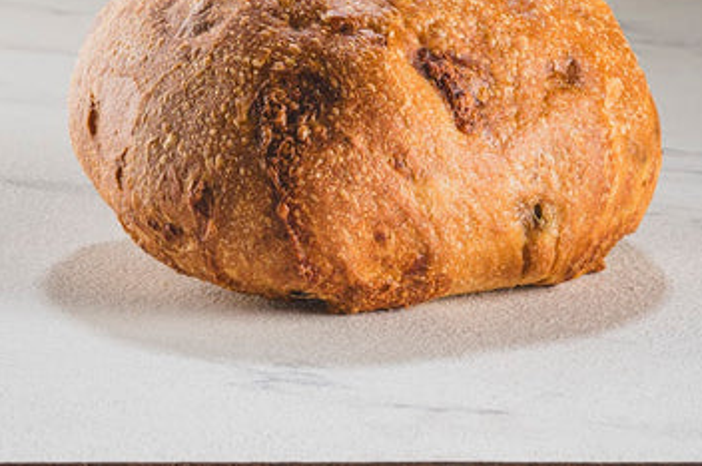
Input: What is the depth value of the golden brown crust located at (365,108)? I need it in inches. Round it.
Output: 34 in
